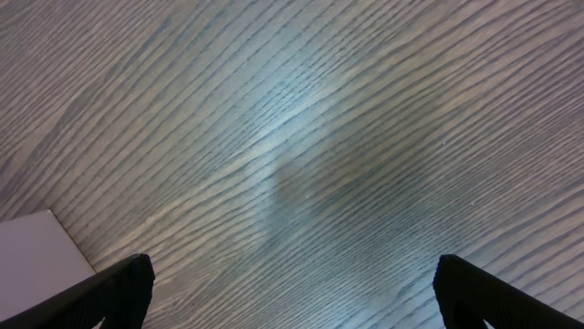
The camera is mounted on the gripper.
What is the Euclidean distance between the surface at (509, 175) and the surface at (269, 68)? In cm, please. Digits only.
19.7
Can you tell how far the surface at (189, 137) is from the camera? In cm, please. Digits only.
24.2
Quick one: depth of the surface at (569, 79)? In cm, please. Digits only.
20.6
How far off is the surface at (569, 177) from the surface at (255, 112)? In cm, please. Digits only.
23.7
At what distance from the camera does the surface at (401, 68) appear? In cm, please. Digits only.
21.8
